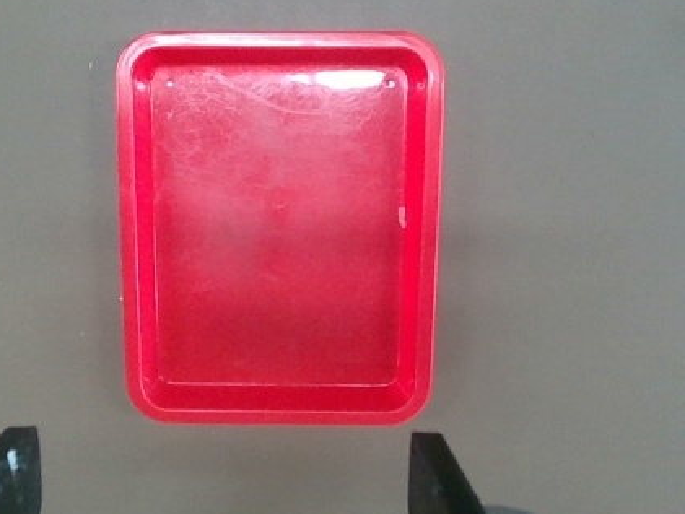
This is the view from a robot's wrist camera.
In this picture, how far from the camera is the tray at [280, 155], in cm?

roughly 55 cm

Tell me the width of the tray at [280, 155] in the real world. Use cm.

roughly 26 cm

